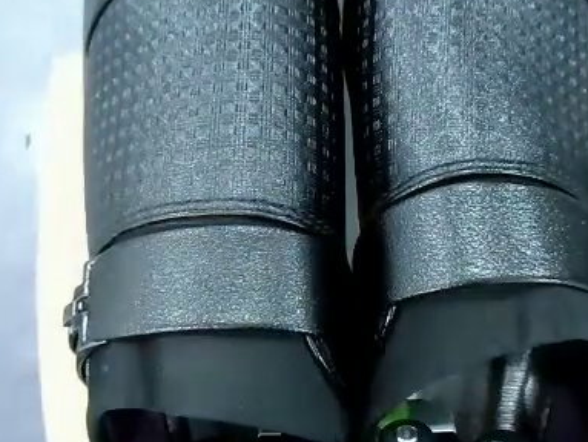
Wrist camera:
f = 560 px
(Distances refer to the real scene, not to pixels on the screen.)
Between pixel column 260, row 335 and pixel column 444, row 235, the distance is 1.7 inches.
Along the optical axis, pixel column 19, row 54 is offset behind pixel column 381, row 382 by 51.8 inches.
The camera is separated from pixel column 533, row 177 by 4.5 inches.
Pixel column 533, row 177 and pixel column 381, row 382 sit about 2.2 inches from each other.
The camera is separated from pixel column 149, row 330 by 4.4 inches.
